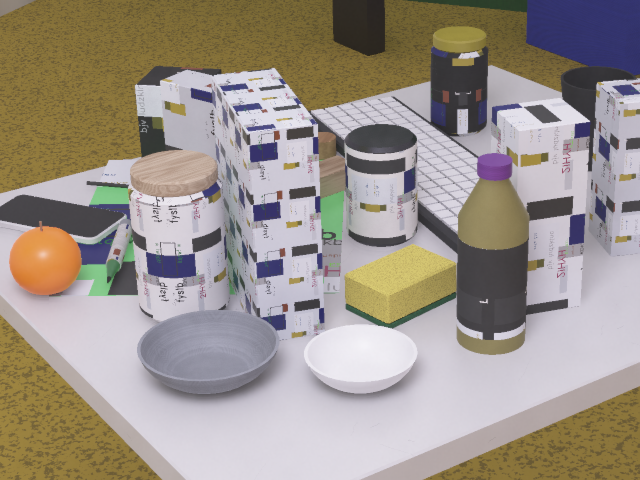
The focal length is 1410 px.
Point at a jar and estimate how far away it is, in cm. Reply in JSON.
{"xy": [459, 80], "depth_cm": 168.9}
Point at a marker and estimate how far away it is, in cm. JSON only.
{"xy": [118, 248], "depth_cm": 143.7}
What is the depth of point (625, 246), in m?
1.417
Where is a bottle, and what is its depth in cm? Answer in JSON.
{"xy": [492, 262], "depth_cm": 121.4}
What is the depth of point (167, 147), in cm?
144.4
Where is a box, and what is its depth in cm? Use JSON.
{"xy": [548, 193], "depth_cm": 126.8}
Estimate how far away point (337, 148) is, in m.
1.688
